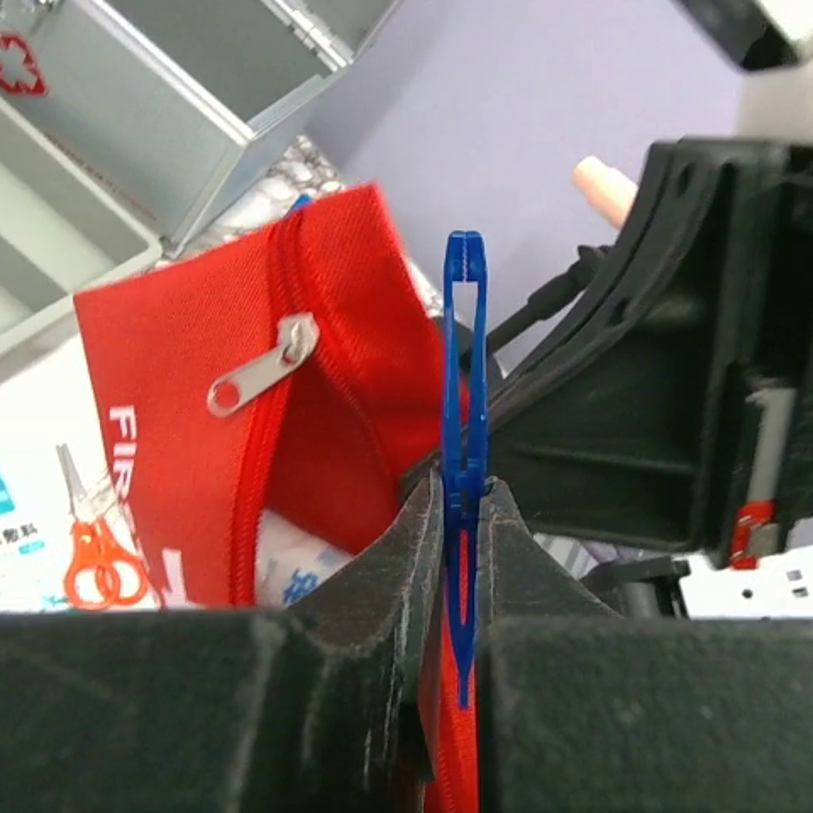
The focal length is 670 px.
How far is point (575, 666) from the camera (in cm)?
3.2
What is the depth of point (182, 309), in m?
0.171
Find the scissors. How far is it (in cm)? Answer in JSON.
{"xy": [95, 549], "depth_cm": 32.9}
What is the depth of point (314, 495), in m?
0.187
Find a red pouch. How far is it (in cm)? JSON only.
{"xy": [182, 337], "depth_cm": 17.0}
